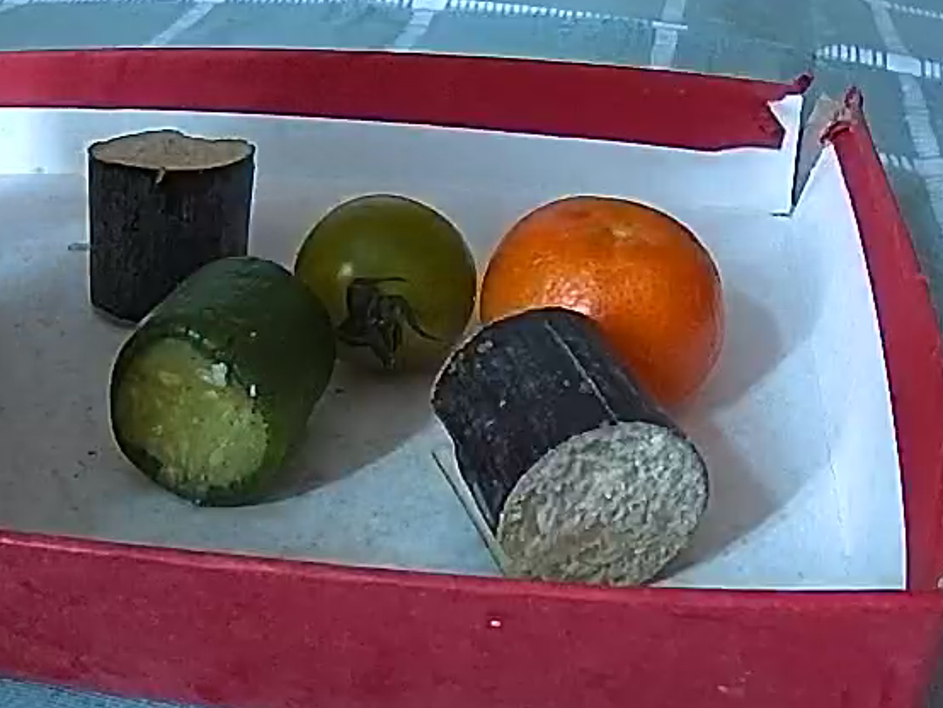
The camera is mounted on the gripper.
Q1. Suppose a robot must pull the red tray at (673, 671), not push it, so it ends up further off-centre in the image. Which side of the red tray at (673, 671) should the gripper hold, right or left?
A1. right

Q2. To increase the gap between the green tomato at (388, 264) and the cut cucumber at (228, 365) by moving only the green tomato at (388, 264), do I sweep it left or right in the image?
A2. right

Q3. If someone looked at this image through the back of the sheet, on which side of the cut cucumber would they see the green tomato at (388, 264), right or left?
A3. left

